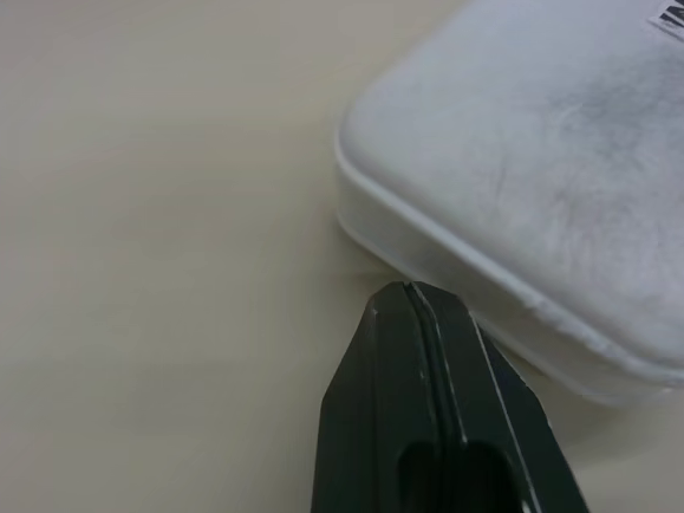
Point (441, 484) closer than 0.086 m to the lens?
yes
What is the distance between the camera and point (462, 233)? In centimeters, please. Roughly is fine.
about 8 cm
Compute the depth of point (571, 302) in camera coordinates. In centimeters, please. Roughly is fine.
about 8 cm
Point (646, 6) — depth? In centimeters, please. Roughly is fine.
about 11 cm
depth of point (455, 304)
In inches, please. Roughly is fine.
about 3 in
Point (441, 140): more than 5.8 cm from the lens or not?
yes
